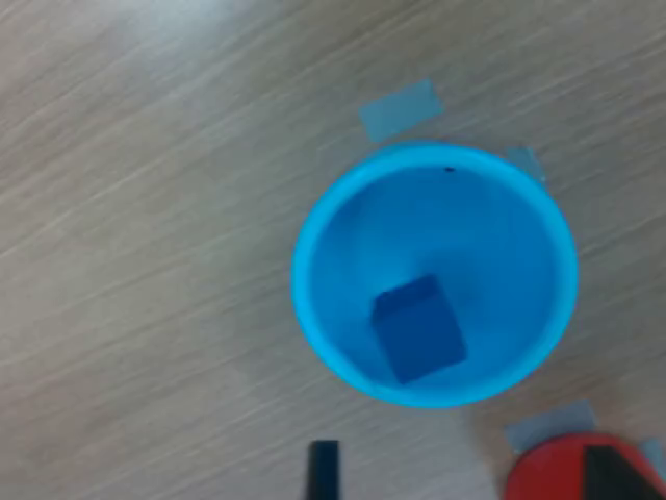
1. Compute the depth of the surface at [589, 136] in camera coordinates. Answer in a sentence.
The surface at [589, 136] lies at roughly 27.8 centimeters from the camera.
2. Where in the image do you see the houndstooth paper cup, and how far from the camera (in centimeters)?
I don't see the houndstooth paper cup anywhere in the frame.
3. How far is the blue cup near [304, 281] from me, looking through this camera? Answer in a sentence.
The blue cup near [304, 281] lies at roughly 23.3 centimeters from the camera.
